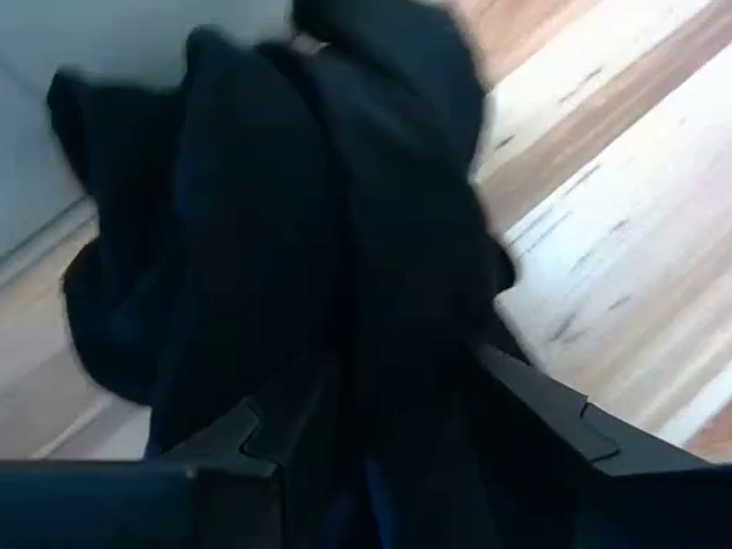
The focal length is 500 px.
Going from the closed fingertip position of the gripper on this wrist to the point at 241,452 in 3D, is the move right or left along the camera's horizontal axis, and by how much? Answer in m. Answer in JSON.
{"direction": "left", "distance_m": 0.024}

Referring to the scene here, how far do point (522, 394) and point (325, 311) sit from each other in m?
0.04

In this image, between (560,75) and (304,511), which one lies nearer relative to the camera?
(304,511)

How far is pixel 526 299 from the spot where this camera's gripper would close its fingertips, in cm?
8.6

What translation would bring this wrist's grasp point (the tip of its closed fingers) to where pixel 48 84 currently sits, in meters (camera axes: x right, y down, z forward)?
(-0.100, -0.074, 0.030)

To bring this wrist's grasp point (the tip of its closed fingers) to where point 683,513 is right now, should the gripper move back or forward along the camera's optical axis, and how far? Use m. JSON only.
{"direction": "back", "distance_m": 0.065}

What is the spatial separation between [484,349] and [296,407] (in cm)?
4.3

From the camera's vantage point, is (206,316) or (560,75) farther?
(560,75)

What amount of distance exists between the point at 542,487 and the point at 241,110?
90 millimetres

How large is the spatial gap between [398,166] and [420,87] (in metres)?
0.03

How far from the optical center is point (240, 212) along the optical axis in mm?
103

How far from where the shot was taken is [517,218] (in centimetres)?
18.5

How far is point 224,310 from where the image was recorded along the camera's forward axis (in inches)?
4.00

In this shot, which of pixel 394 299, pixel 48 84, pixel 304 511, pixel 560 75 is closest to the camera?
pixel 304 511

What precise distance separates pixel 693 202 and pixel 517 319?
0.259ft

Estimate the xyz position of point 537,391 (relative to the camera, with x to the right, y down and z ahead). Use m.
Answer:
(0.027, 0.019, 0.078)

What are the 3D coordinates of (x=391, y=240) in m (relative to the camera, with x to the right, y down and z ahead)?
(0.005, -0.007, 0.102)

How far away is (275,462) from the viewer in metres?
0.06

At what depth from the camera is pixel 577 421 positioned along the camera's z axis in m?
0.07

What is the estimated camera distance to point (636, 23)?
19.5cm

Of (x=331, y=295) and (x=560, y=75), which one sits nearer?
(x=331, y=295)

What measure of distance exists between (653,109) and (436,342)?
0.15 meters

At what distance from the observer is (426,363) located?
10.2cm

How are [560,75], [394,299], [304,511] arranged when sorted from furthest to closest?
[560,75]
[394,299]
[304,511]

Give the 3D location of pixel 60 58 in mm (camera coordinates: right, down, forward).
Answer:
(-85, -60, 135)

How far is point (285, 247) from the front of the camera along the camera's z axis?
0.10 meters

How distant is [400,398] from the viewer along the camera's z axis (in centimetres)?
10.2
